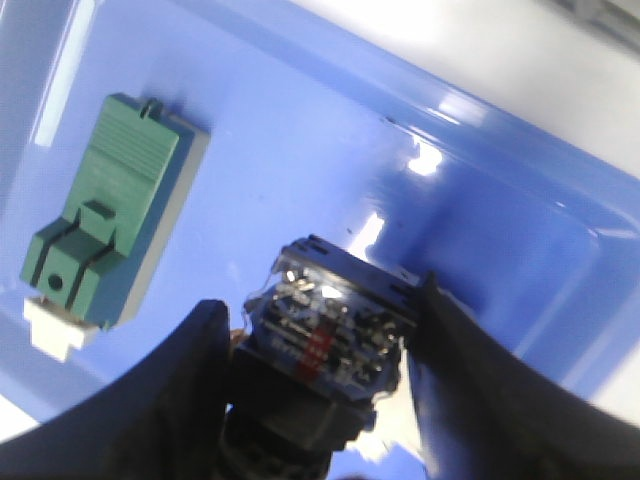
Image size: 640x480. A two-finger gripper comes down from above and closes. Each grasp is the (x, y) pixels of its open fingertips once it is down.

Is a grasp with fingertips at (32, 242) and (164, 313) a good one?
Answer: Yes

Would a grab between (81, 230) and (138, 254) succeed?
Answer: No

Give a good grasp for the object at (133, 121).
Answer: [[51, 204], [178, 267]]

